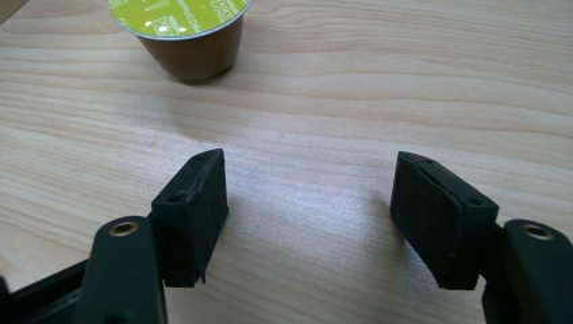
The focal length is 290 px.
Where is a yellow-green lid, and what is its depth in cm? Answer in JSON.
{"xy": [158, 19], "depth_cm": 10.2}
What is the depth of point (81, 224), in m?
0.10
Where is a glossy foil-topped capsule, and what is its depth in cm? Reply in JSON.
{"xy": [188, 30], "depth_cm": 10.0}
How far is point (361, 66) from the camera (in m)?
0.14
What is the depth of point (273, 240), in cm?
10.2
